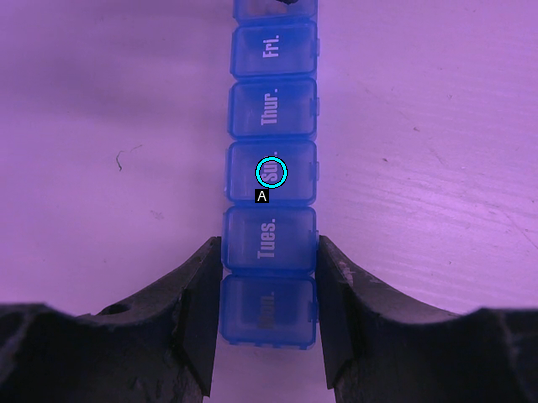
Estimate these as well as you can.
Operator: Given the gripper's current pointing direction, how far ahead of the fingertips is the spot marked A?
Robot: 0.8 inches
